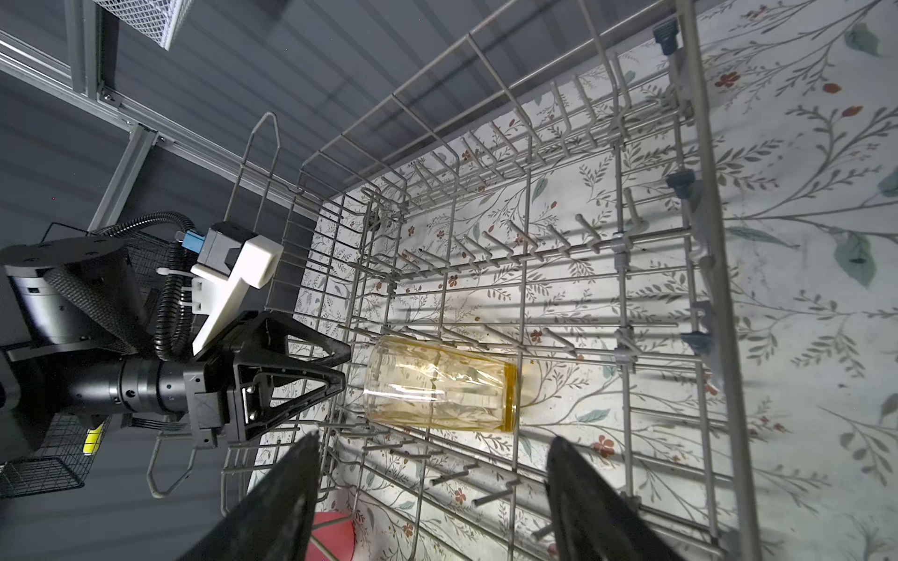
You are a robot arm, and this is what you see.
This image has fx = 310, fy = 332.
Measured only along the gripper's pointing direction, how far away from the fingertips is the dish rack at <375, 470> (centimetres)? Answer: 21 centimetres ahead.
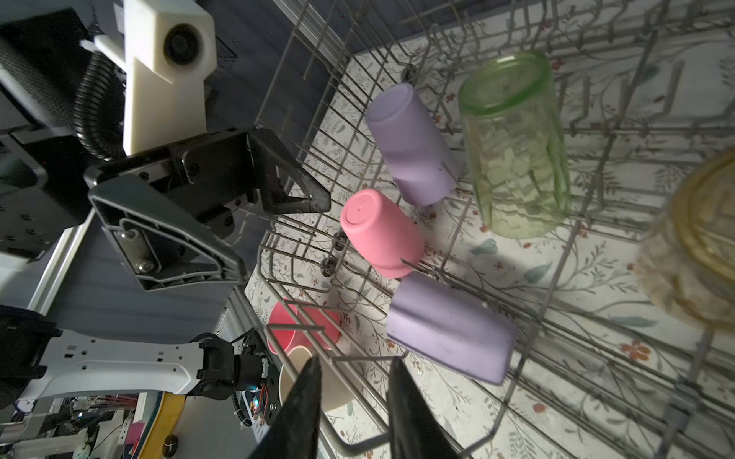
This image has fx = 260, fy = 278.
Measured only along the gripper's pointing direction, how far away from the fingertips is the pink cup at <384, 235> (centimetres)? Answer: 19 centimetres ahead.
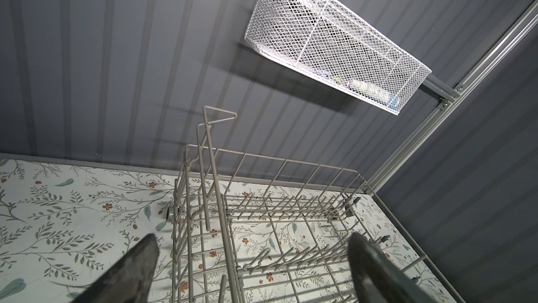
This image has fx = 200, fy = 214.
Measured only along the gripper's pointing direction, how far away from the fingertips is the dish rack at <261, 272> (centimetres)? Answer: 18 centimetres ahead.
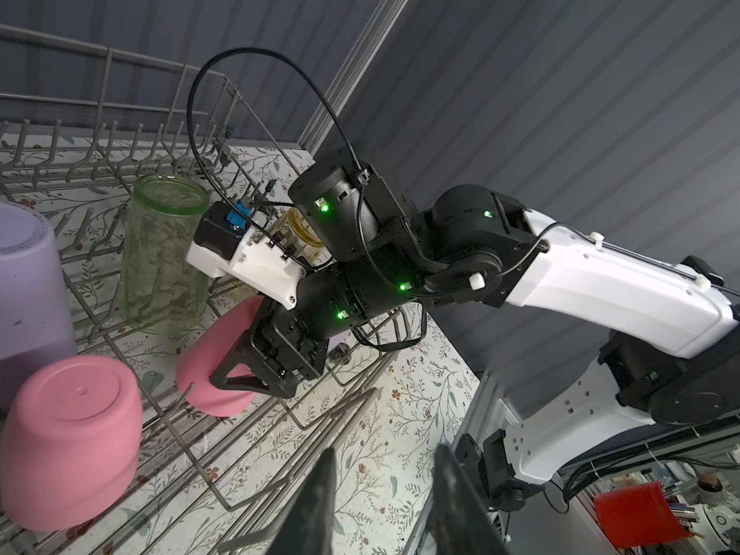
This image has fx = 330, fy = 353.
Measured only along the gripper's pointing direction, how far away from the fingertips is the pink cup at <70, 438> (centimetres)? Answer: 7 centimetres ahead.
